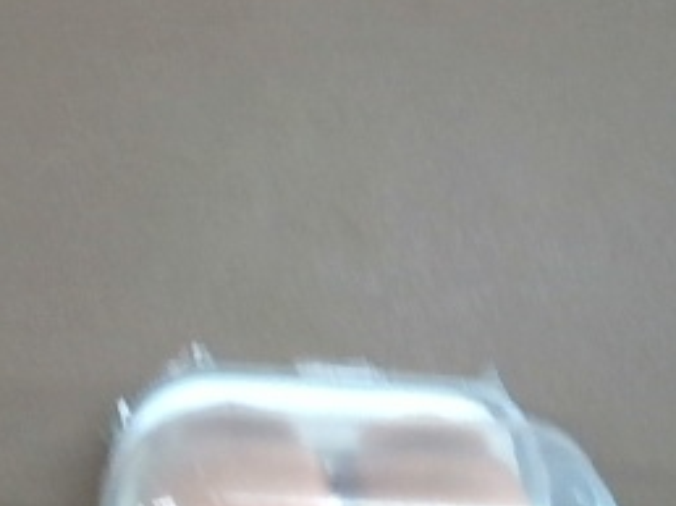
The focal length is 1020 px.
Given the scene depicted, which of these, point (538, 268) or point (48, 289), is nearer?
point (48, 289)

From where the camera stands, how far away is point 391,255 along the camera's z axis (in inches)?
10.97

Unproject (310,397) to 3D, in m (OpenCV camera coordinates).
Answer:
(-0.007, 0.036, 0.255)

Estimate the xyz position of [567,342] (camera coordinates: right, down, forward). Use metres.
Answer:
(0.062, 0.024, 0.283)

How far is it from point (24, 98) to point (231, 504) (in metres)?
0.123

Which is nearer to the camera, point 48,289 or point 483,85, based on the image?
point 48,289

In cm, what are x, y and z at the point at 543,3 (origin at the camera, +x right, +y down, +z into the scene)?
(5.8, -7.1, 29.3)

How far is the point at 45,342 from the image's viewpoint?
0.858 feet

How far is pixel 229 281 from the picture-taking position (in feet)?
0.887

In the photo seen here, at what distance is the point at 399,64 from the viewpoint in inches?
11.22

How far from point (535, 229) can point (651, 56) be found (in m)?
0.062

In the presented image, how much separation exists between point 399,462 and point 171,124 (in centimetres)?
10.7

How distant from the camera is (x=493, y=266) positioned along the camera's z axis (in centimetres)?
28.3

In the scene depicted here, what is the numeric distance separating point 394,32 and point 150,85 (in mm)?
70

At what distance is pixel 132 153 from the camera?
0.886 ft

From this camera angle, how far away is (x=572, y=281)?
28.5 cm

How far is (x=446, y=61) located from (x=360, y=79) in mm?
25

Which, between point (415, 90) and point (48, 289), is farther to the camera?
point (415, 90)

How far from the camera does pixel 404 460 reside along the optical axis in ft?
0.793

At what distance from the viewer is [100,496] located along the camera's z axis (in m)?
0.260

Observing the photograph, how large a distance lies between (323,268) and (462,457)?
0.208 ft
